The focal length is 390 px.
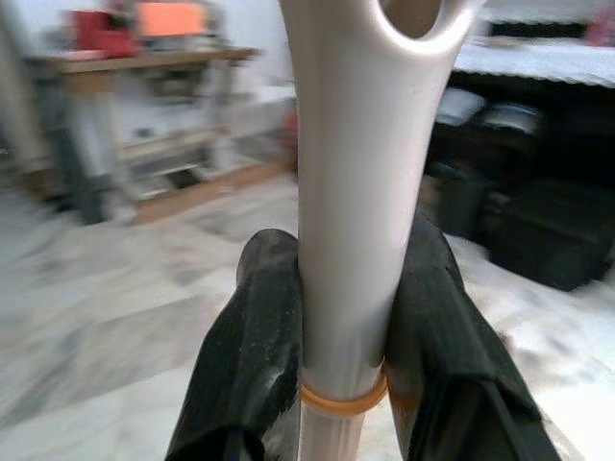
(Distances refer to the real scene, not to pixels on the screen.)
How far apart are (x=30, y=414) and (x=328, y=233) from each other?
45.49 inches

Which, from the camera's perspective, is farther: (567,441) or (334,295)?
(567,441)

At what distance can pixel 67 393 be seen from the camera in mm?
954

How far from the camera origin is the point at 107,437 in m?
0.865

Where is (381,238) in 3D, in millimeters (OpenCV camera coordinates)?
(12, 2, 67)

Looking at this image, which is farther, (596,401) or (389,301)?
(596,401)

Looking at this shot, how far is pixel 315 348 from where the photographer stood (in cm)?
8.0

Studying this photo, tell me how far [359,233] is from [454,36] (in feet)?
0.110

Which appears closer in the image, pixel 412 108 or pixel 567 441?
pixel 412 108

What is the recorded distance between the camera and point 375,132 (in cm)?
5.8

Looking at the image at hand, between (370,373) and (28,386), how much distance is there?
1196 mm

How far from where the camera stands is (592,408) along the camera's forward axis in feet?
3.049

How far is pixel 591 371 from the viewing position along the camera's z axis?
1008 mm

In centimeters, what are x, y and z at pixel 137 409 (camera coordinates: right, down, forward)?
(-41.0, 42.6, 91.5)

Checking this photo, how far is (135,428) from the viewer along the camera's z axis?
878 mm

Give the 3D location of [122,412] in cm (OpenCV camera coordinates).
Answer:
(-44.4, 43.0, 90.9)

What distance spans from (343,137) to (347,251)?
0.019 metres

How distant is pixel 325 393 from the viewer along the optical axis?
0.291 feet

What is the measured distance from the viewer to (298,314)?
0.227 ft

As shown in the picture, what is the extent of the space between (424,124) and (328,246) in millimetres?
25
